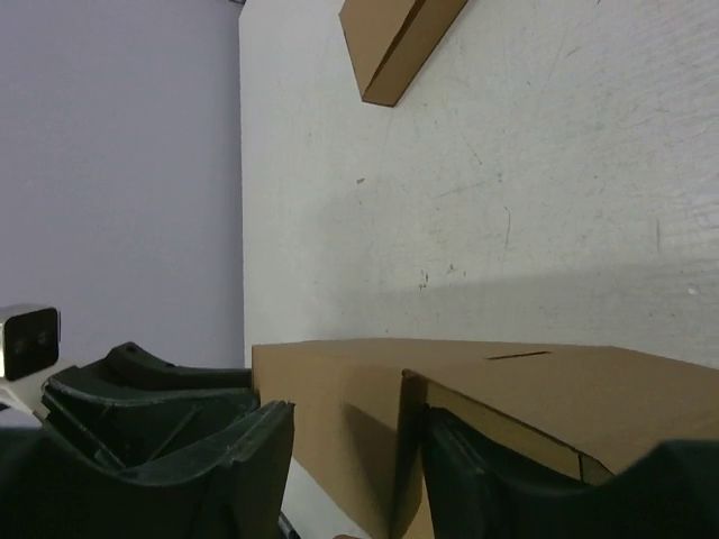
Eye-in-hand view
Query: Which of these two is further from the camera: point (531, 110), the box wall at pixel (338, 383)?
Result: point (531, 110)
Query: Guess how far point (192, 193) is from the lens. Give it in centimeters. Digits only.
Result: 70.2
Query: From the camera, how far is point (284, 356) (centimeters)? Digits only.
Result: 21.4
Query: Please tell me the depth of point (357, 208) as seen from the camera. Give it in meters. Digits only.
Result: 0.346
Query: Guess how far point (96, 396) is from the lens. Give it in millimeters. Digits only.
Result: 249
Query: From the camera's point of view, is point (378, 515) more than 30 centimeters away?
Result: no
